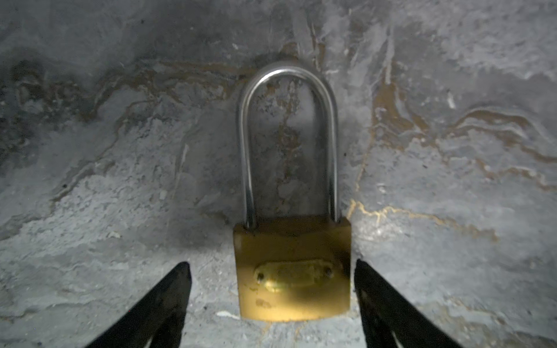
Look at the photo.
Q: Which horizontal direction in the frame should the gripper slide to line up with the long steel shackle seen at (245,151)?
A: left
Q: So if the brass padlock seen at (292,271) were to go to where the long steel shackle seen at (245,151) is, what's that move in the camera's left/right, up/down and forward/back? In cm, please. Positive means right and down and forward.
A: (-2.3, -5.3, 0.7)
